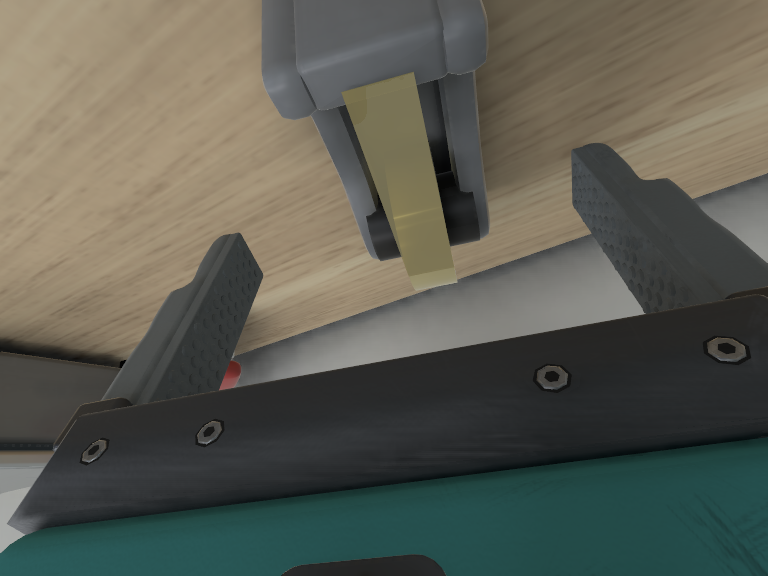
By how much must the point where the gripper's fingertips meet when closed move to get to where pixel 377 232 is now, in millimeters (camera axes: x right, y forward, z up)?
(-9, 40, 0)

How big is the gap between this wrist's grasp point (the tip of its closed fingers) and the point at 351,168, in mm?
38

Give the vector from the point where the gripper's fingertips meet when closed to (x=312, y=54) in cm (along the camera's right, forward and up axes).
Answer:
(-2.3, -4.2, 3.4)

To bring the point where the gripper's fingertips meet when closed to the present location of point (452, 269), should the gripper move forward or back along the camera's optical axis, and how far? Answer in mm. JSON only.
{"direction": "forward", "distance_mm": 32}

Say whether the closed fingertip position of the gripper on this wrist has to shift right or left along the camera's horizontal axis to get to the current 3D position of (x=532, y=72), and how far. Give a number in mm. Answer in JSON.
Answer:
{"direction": "right", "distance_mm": 56}

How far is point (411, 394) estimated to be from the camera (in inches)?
2.46

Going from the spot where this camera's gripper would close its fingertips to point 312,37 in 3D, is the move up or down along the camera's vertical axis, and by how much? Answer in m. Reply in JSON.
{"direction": "up", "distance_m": 0.039}

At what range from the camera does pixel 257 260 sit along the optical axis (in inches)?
11.86

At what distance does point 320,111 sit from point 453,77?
0.045 metres

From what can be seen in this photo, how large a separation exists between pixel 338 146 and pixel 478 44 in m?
0.070

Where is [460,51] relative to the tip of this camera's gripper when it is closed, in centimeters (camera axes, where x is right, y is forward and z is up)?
(1.3, -4.3, 3.4)

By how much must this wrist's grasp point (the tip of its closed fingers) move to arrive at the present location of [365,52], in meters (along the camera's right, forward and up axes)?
(-0.010, -0.044, 0.033)

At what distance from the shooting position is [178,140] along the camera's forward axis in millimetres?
197

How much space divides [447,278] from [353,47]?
4.10 inches

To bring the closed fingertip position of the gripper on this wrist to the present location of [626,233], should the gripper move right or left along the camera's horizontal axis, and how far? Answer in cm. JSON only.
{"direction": "right", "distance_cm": 5.1}

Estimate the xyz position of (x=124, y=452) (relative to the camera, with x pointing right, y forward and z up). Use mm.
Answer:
(-40, 69, -26)

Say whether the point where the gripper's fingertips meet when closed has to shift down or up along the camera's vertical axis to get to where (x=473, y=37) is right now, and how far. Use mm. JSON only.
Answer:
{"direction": "up", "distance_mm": 35}

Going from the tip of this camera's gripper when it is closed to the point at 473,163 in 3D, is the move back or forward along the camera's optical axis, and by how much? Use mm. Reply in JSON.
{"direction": "forward", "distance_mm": 24}

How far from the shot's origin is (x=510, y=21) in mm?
163

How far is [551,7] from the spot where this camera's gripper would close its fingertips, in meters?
0.095
